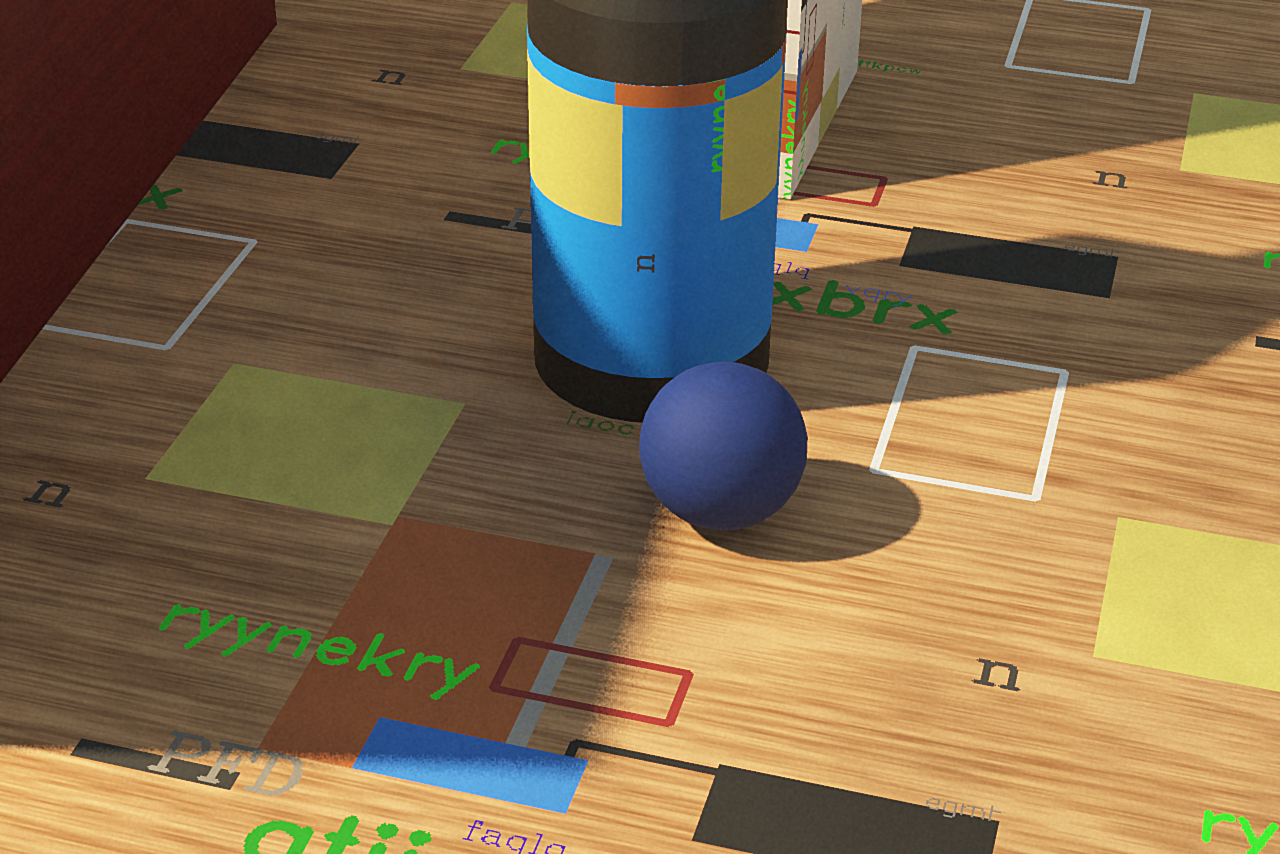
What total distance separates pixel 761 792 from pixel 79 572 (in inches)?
7.21

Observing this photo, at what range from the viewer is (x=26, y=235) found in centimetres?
63.4

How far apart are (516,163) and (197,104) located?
11.0 cm

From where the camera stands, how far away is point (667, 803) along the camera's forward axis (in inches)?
19.67

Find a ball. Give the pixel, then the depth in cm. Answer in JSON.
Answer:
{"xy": [723, 446], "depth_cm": 55.1}

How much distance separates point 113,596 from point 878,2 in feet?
1.34

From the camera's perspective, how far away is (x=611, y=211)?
0.58m

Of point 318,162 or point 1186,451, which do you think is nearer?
point 1186,451

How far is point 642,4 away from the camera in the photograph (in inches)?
21.55

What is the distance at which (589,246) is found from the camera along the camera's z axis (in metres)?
0.59

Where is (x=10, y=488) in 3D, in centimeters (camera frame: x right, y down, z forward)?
(-16.5, 1.6, 59.0)

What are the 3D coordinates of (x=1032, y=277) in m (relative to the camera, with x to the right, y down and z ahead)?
(0.119, -0.045, 0.681)

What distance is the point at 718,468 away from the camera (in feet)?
1.81

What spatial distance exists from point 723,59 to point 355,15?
29.9 cm

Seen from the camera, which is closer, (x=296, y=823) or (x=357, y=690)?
(x=296, y=823)

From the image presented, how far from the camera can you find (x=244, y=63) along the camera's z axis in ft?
2.59

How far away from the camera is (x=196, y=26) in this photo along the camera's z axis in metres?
0.74

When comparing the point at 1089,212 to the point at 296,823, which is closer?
the point at 296,823
